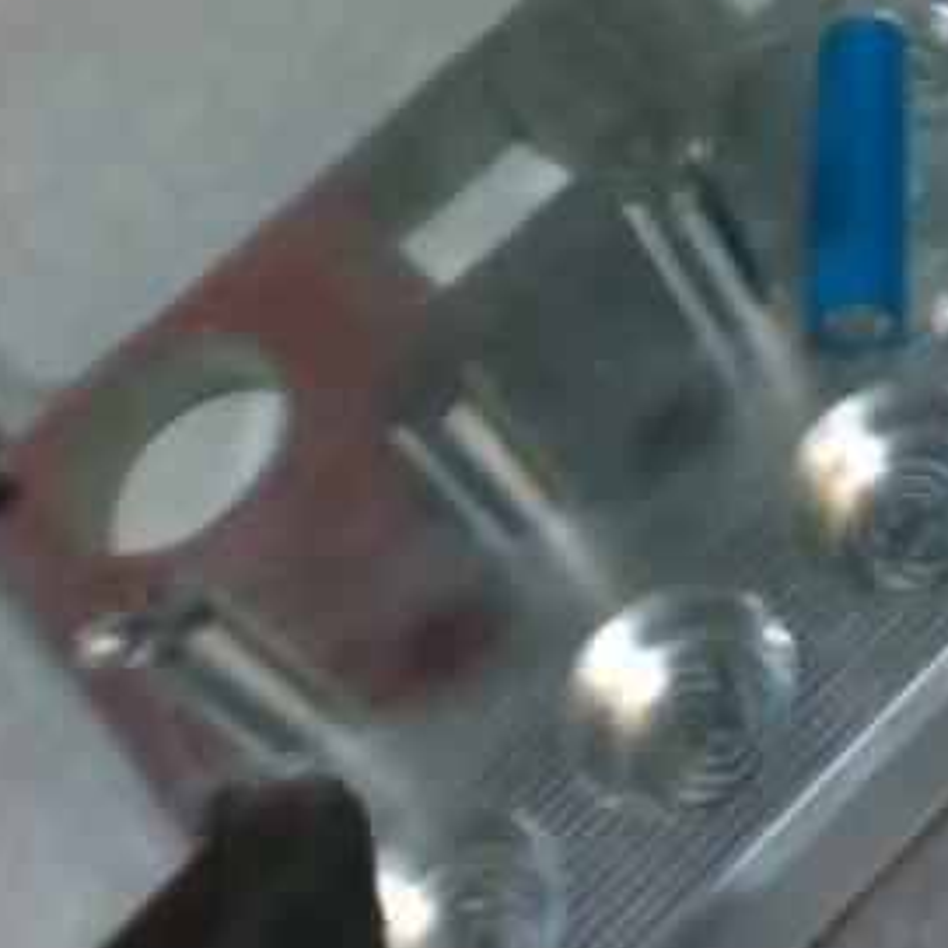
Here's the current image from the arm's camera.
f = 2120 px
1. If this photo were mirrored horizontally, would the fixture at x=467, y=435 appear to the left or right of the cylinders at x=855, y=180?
Right.
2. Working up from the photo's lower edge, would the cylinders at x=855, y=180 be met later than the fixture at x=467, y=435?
Yes.
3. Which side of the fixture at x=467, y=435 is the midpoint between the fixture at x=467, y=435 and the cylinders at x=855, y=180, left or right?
Right.
